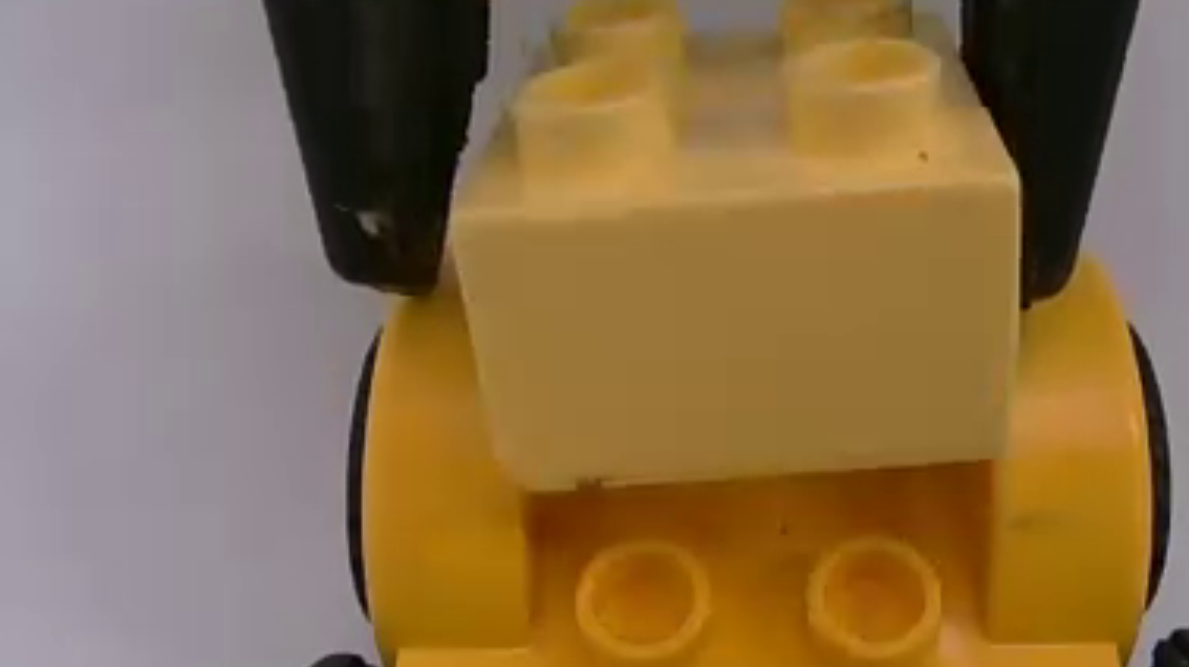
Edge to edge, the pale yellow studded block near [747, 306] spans 3.4 cm.
